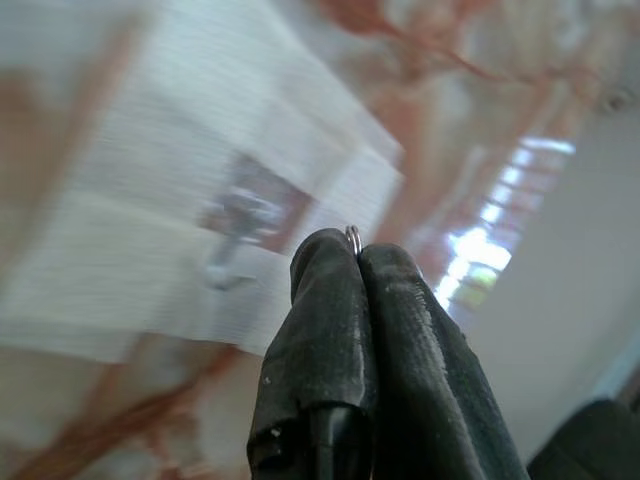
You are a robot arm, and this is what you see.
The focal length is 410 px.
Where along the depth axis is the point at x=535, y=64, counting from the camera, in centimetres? 19.1 centimetres
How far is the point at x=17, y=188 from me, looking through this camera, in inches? 3.4 inches
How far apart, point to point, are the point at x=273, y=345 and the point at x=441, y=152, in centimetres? 13.3 centimetres
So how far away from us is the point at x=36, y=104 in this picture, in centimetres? 8.4 centimetres
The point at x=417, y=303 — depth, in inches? 2.5 inches
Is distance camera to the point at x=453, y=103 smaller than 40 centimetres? yep
